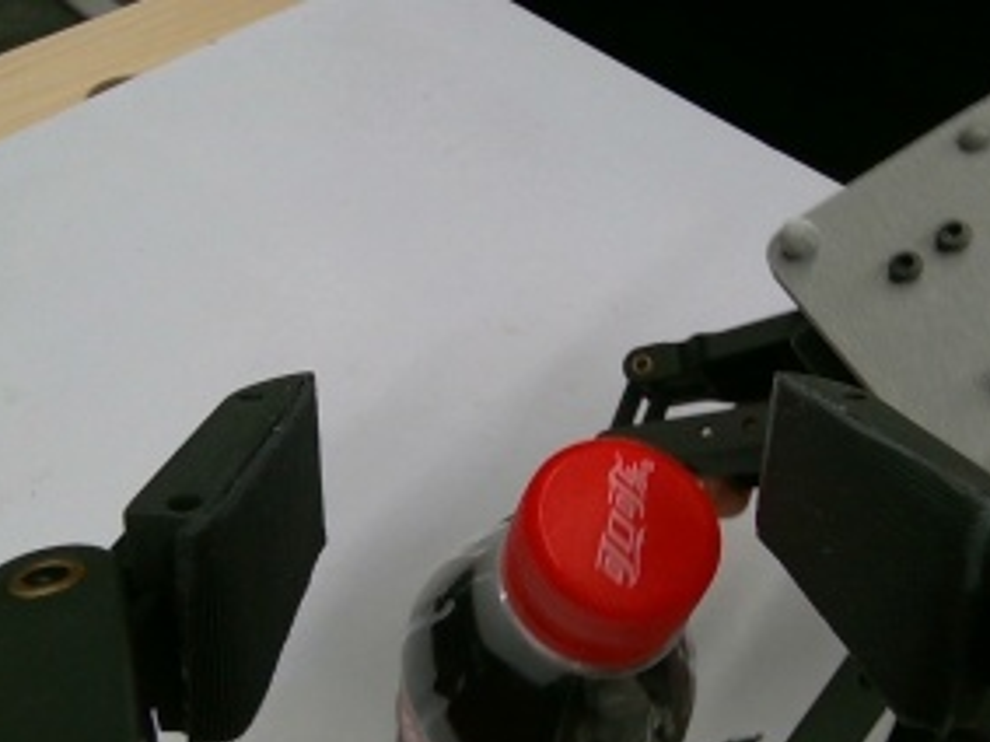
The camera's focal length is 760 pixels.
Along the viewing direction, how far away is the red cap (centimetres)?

about 12.0 centimeters

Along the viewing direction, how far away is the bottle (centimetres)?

about 13.5 centimeters

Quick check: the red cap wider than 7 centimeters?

nope

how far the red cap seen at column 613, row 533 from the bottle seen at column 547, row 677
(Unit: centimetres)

about 3.3 centimeters

